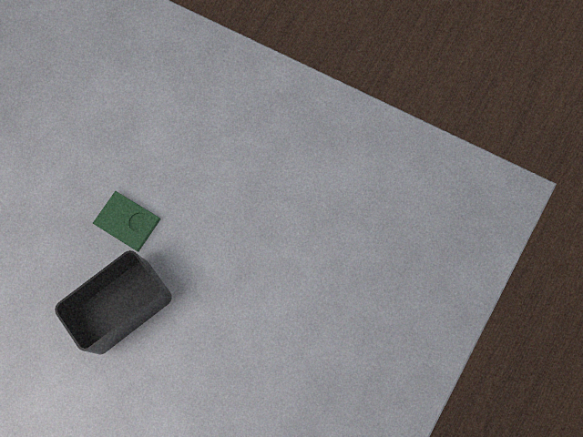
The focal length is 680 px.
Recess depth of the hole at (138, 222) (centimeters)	0.4
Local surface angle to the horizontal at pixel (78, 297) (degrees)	90
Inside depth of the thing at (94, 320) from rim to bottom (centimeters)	4.7
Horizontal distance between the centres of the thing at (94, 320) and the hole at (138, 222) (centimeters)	10.6
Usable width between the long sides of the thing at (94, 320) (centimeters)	6.3
